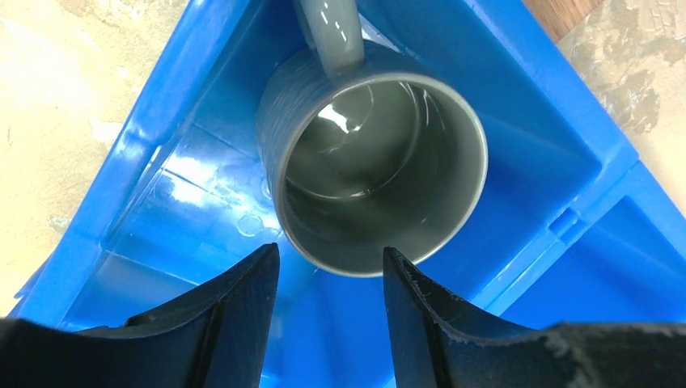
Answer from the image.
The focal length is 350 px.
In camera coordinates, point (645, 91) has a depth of 10.2 in.
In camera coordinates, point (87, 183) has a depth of 7.8 in.
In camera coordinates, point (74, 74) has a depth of 6.8 in.
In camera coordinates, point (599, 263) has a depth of 10.0 in.
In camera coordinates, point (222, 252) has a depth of 9.3 in.
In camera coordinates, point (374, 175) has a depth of 8.6 in.
